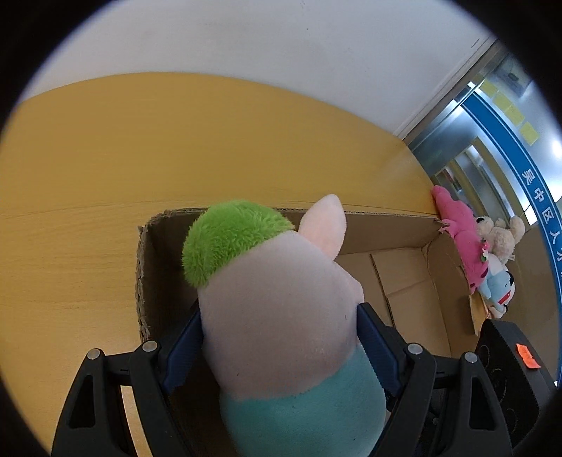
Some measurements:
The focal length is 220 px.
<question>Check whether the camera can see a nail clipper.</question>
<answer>no</answer>
<question>Point to a yellow wooden table.</question>
<answer>(141,148)</answer>
<question>Can you tell how far the open cardboard box @ (404,267) is from the camera?</question>
<answer>The photo places the open cardboard box @ (404,267) at a depth of 30.0 centimeters.</answer>
<question>what depth is the pink plush @ (460,229) at</question>
<answer>The z-distance from the camera to the pink plush @ (460,229) is 39.0 centimeters.</answer>
<question>Measure how far the spot at (422,305) and the spot at (198,112) are from each other.</question>
<answer>Taking depth into account, the spot at (422,305) and the spot at (198,112) are 46.8 centimeters apart.</answer>
<question>How far from the camera would you say the spot at (196,316) is?</question>
<answer>In camera coordinates, the spot at (196,316) has a depth of 9.2 centimeters.</answer>
